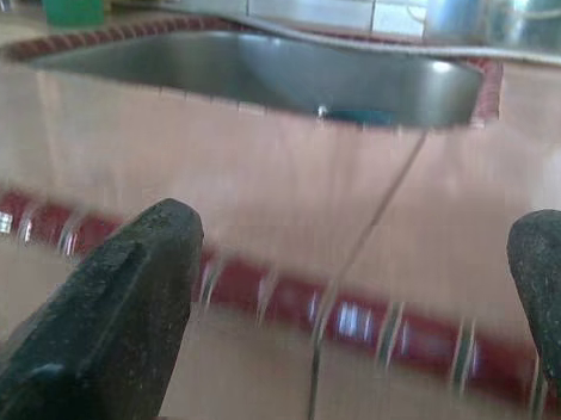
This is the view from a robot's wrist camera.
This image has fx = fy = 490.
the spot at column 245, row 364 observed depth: 15.6 cm.
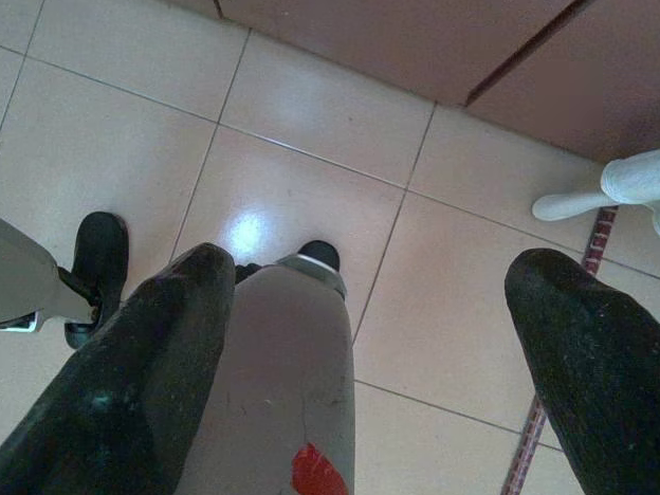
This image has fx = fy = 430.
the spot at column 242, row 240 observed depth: 64.1 cm.
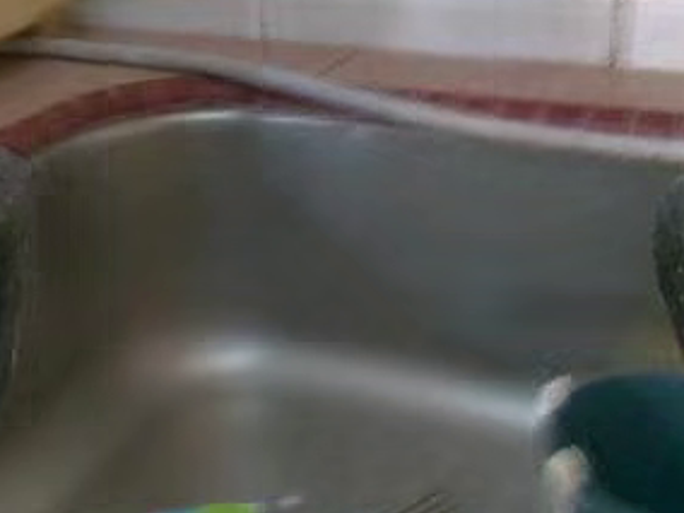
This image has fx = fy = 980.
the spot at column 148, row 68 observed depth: 49.9 cm.
